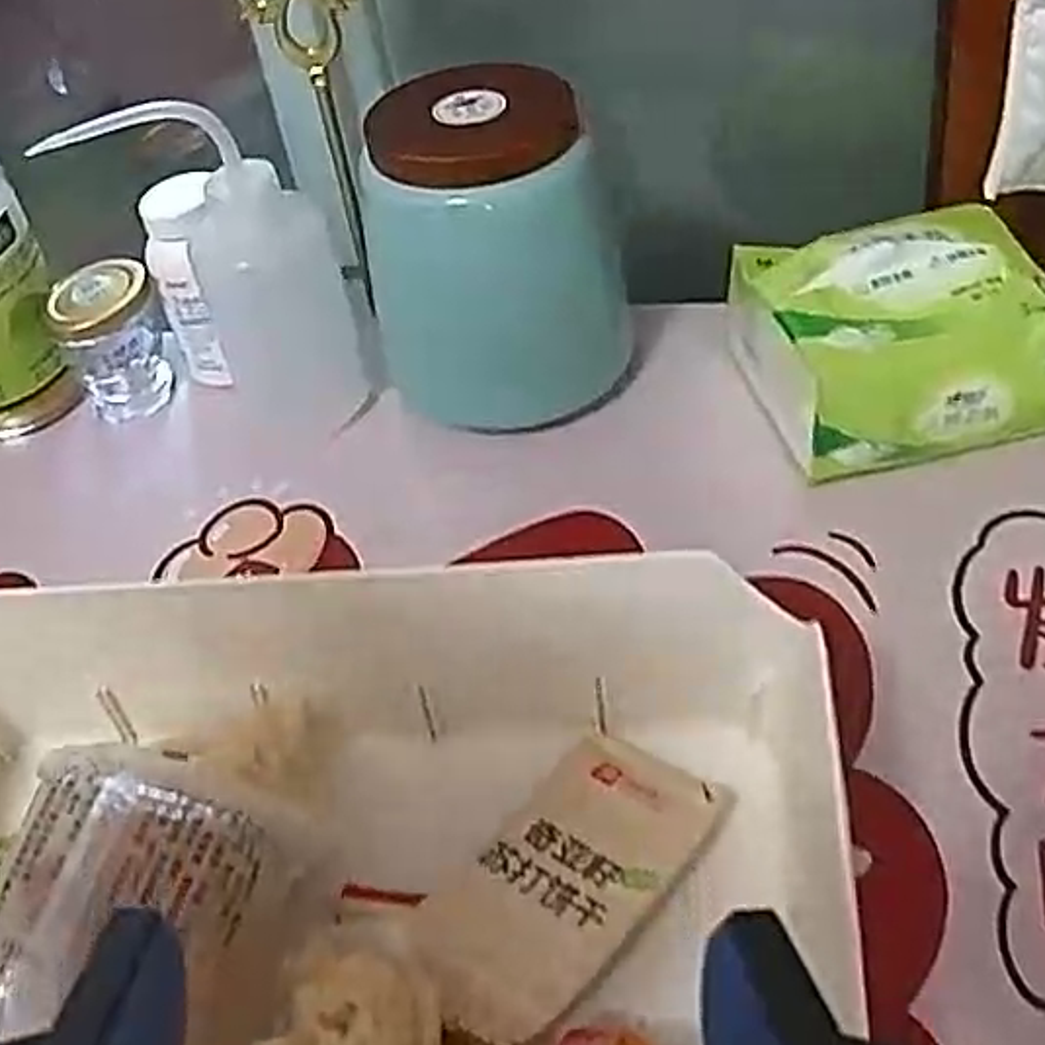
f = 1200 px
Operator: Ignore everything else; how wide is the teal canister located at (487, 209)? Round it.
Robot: 0.10m.
